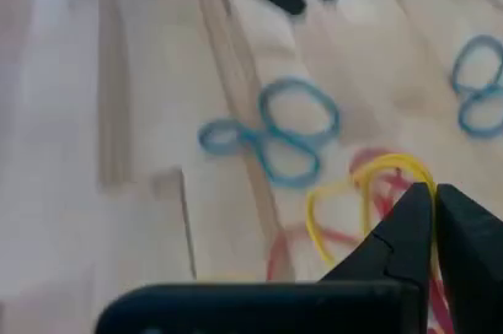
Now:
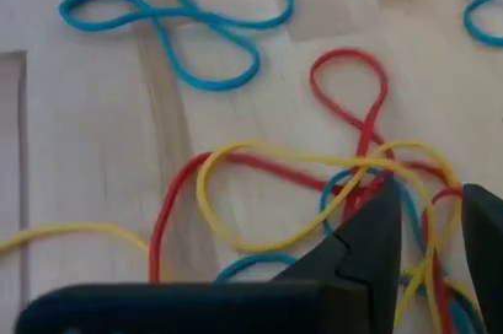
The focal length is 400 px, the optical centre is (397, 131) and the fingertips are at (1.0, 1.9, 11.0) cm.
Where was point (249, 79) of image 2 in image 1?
[312, 175]
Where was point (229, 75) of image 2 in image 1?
[300, 173]
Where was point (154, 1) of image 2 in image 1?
[250, 126]
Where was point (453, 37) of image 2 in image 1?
[449, 132]
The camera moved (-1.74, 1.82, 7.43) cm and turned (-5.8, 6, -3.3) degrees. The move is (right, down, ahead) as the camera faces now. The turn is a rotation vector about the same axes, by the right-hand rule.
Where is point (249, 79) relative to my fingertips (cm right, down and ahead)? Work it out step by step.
Match in image 1: (312, 175)
Lens distortion: small
Without the rotation = (312, 175) rotated by (5.8, -6, 3.3) degrees = (266, 129)
Disparity in y = 129 - 79 = 50 px
Pixels from centre = 129 - 131 = -2 px
Depth = (focal length * move down - pixels from centre * move ahead) / disparity = (400 * 1.82 - (-2) * 7.43) / 50 = (728 - (-14.86)) / 50 = 742.86 / 50 = 14.9 cm
Right of the camera = (x - centre x) * depth / focal length = (249 - 397) * 14.9 / 400 = -5.5 cm
Down from the camera = (y - centre y) * depth / focal length = (79 - 131) * 14.9 / 400 = -1.9 cm
From the fingertips = (right, down, depth) - fingertips = (-5.5, -1.9, 14.9) - (1.0, 1.9, 11.0) = (-6.5, -3.8, 3.9) cm
Would closing now pinch that exact spot? no
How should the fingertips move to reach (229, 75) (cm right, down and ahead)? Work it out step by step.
Match in image 1: (300, 173)
Lens distortion: small
Without the rotation = (300, 173) rotated by (5.8, -6, 3.3) degrees = (254, 126)
Disparity in y = 126 - 75 = 51 px
Pixels from centre = 126 - 131 = -5 px
Depth = (focal length * move down - pixels from centre * move ahead) / disparity = (400 * 1.82 - (-5) * 7.43) / 51 = (728 - (-37.15)) / 51 = 765.15 / 51 = 15.0 cm
Right of the camera = (x - centre x) * depth / focal length = (229 - 397) * 15.0 / 400 = -6.3 cm
Down from the camera = (y - centre y) * depth / focal length = (75 - 131) * 15.0 / 400 = -2.1 cm
From the fingertips = (right, down, depth) - fingertips = (-6.3, -2.1, 15.0) - (1.0, 1.9, 11.0) = (-7.3, -4.0, 4.0) cm
Would closing now pinch that exact spot? no
